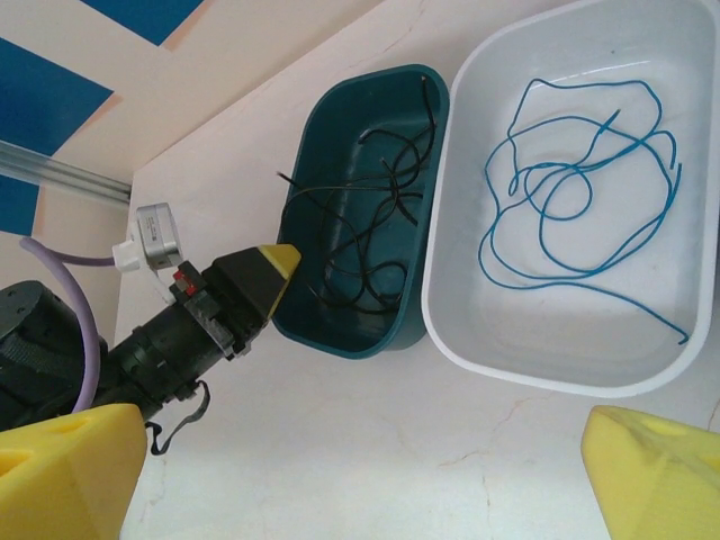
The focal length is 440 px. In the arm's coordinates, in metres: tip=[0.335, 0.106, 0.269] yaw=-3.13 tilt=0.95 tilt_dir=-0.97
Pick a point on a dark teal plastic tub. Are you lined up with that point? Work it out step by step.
Dark teal plastic tub: pixel (384, 100)
Going straight down, the gripper lands at: (603, 405)
Gap right in the picture ≈ -0.143 m
Gap up in the picture ≈ 0.273 m
Picture right, in the arm's axes = (cos(yaw), sin(yaw)) = (cos(-3.13), sin(-3.13)) = (-1.000, -0.012)
Picture up, in the arm's axes = (-sin(yaw), cos(yaw)) = (0.012, -1.000)
Move = gap right × picture right + gap up × picture up = -0.143 × (-1.000, -0.012) + 0.273 × (0.012, -1.000) = (0.146, -0.271) m
New position = tip + move = (0.335, 0.106) + (0.146, -0.271) = (0.481, -0.165) m
Distance to move = √(0.146² + (-0.271)²) = 0.308 m
Lined up (within 0.02 m)? 0.308 ≥ 0.02, so no
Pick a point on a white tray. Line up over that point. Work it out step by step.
White tray: pixel (556, 338)
Going straight down, the gripper lands at: (603, 405)
Gap right in the picture ≈ -0.024 m
Gap up in the picture ≈ 0.045 m
Picture right, in the arm's axes = (cos(yaw), sin(yaw)) = (cos(-3.13), sin(-3.13)) = (-1.000, -0.012)
Picture up, in the arm's axes = (-sin(yaw), cos(yaw)) = (0.012, -1.000)
Move = gap right × picture right + gap up × picture up = -0.024 × (-1.000, -0.012) + 0.045 × (0.012, -1.000) = (0.025, -0.045) m
New position = tip + move = (0.335, 0.106) + (0.025, -0.045) = (0.360, 0.061) m
Distance to move = √(0.025² + (-0.045)²) = 0.051 m
Lined up before moving (within 0.02 m)? 0.051 ≥ 0.02, so no
